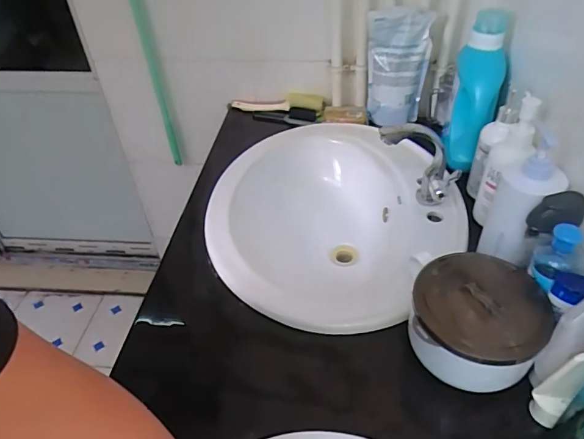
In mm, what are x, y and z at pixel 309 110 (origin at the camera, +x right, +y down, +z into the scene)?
(44, -266, 1094)

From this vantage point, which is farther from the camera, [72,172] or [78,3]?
[72,172]

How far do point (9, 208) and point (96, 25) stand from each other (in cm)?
94.7

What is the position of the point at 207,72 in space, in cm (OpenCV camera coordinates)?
(-23.6, -40.9, 125.4)

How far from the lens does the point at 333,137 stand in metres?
1.003

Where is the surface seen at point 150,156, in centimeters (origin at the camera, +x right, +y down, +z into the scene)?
(-44.0, -19.6, 140.5)

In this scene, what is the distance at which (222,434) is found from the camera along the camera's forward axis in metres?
0.516

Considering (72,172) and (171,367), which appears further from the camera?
(72,172)

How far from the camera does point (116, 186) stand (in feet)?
5.221

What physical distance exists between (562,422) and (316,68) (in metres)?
0.868

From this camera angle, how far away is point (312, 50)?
3.327ft

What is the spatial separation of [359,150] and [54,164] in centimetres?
117.6

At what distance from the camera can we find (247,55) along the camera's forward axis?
1108 millimetres

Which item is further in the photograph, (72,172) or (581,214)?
(72,172)

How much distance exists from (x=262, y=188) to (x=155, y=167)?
0.594 m

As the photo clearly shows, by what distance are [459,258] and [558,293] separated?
0.117m

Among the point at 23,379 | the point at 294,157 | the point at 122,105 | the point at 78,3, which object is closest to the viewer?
the point at 23,379

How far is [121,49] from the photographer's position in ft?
3.856

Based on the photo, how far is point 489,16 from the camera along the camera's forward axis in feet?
2.403

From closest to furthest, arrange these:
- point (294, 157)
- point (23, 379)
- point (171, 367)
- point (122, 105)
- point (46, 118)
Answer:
point (23, 379)
point (171, 367)
point (294, 157)
point (122, 105)
point (46, 118)

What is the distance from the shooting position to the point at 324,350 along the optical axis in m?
0.601

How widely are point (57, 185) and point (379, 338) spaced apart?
1.480 metres

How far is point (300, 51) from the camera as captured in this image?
103.1cm
